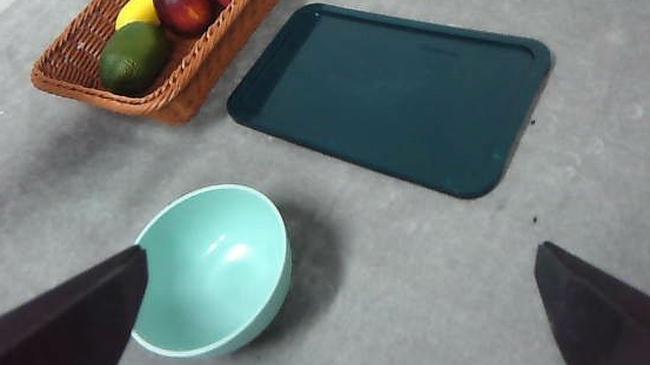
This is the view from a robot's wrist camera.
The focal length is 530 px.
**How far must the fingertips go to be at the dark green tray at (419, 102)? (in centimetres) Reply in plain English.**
My estimate: 34.0 centimetres.

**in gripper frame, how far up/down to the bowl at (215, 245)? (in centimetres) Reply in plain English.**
Move the gripper 15.6 centimetres down.

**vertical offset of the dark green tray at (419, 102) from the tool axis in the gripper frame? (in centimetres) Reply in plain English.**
It's 6.7 centimetres down in the gripper's frame.

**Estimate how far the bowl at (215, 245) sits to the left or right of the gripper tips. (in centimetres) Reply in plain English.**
9.7 centimetres left, approximately.

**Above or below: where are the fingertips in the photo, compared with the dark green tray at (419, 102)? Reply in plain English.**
The fingertips appear below the dark green tray at (419, 102) in the photo.

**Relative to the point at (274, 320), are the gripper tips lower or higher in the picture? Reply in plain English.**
The gripper tips are higher in the picture.

